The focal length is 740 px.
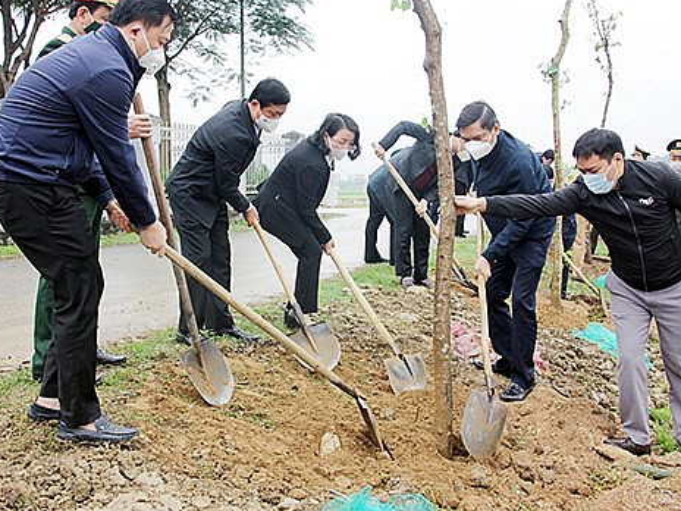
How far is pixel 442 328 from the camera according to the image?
11.5ft

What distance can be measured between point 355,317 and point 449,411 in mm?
2545

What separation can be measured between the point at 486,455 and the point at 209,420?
1.32m

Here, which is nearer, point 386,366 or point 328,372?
point 328,372

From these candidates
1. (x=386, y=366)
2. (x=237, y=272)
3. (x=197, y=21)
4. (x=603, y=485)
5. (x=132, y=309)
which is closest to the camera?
(x=603, y=485)

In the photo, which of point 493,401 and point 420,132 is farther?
point 420,132

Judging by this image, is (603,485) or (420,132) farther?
(420,132)

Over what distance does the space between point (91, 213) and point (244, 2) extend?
17.6 m

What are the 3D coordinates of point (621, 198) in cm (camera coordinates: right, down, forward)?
(142, -29, 374)

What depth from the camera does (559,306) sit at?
7.43 m

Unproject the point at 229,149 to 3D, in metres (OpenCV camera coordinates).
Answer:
(-0.68, -0.65, 4.47)

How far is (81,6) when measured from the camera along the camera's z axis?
3710mm

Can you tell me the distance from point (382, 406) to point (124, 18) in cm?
245

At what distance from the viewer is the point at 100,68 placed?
277cm

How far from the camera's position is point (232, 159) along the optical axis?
449cm

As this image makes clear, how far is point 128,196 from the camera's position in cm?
289

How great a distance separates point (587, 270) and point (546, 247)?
6.95m

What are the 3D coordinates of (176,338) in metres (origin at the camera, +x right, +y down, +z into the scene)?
(-1.08, 0.55, 4.84)

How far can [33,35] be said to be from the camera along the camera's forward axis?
14226 mm

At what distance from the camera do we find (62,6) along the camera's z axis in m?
15.0

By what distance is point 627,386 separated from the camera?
3946 mm

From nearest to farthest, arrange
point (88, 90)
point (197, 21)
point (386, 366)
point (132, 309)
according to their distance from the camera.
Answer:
point (88, 90) → point (386, 366) → point (132, 309) → point (197, 21)

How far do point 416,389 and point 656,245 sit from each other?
5.35ft
